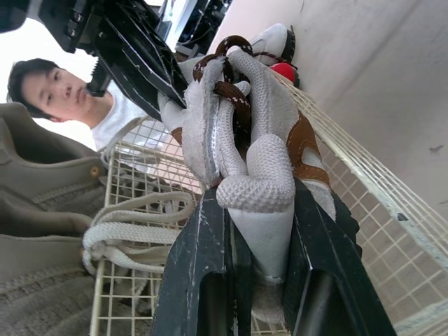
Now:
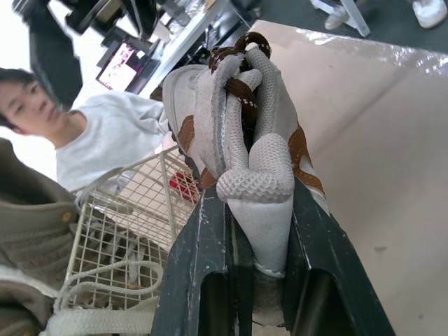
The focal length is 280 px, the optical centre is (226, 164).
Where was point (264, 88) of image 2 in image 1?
moved
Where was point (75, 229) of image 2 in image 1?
[105, 181]
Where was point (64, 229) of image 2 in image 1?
[95, 183]
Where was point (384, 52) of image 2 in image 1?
out of view
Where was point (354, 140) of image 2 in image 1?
[391, 32]
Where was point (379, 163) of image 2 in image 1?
[425, 49]
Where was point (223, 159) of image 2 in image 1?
moved
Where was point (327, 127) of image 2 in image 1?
[357, 29]
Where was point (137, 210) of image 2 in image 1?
[166, 159]
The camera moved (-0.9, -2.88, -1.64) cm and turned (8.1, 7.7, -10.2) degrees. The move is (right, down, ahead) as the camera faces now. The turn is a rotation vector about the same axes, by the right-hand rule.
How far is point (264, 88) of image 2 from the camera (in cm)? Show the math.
In image 1: it moved, so can't triangulate
Depth ≈ 9.0 cm
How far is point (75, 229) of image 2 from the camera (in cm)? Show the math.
In image 1: (105, 181)
Lens distortion: small
Corrected for the turn = (105, 181) rotated by (-8.1, -7.7, 10.2) degrees = (50, 197)
Disparity in y = 197 - 229 = -32 px
Pixels from centre = 197 - 164 = 33 px
Depth = (focal length · move down - pixels from centre · move ahead) / disparity = (280 · (-2.88) - 33 · (-1.64)) / (-32) = (-806.4 - (-54.12)) / (-32) = -752.28 / (-32) = 23.5 cm
